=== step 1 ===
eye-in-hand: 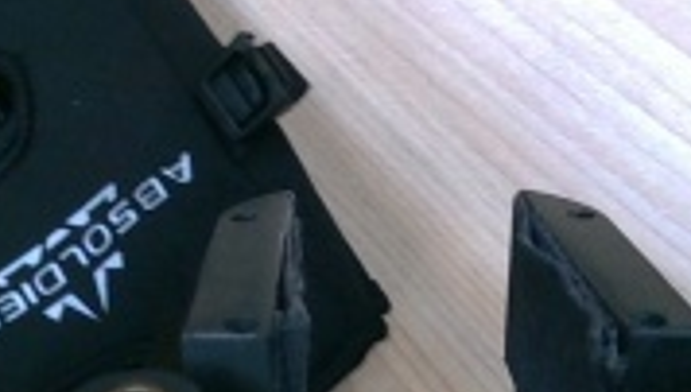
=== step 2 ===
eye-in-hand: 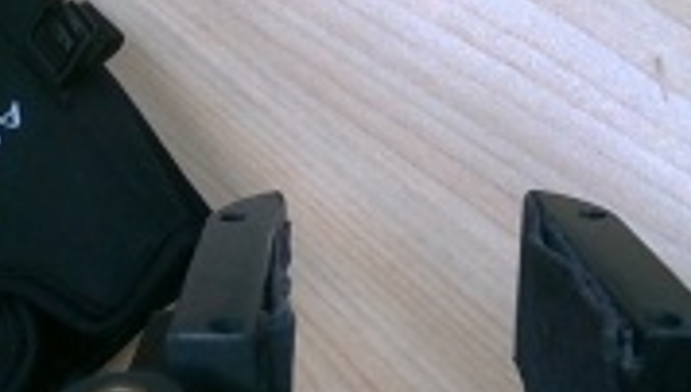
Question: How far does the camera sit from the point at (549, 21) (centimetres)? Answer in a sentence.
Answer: The picture puts the point at (549, 21) at a depth of 18.2 cm.

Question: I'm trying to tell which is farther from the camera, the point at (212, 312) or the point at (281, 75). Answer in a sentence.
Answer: Depth comparison of the point at (212, 312) and the point at (281, 75): the farther is the point at (281, 75).

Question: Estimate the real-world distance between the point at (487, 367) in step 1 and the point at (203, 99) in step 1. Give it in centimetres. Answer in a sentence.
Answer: The vector from the point at (487, 367) in step 1 to the point at (203, 99) in step 1 has a length of 7.3 cm.

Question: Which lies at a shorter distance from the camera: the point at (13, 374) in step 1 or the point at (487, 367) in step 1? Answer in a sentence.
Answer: Looking at the point at (13, 374) in step 1 and the point at (487, 367) in step 1, what sits nearer the lens is the point at (13, 374) in step 1.

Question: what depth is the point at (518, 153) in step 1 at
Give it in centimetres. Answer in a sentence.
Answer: In camera coordinates, the point at (518, 153) in step 1 has a depth of 16.9 cm.

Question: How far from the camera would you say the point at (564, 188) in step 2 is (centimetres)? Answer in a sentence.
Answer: The point at (564, 188) in step 2 appears at a camera distance of 17.3 cm.

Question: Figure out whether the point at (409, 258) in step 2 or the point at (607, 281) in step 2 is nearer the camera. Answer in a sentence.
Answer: Measured from the camera, the closer of the point at (607, 281) in step 2 and the point at (409, 258) in step 2 is the point at (607, 281) in step 2.

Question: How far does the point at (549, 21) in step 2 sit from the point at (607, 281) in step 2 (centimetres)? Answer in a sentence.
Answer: As the crow flies, the point at (607, 281) in step 2 to the point at (549, 21) in step 2 is 11.3 cm.

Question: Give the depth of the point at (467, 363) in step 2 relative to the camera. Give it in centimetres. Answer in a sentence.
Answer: The distance between the lens and the point at (467, 363) in step 2 is 16.7 cm.

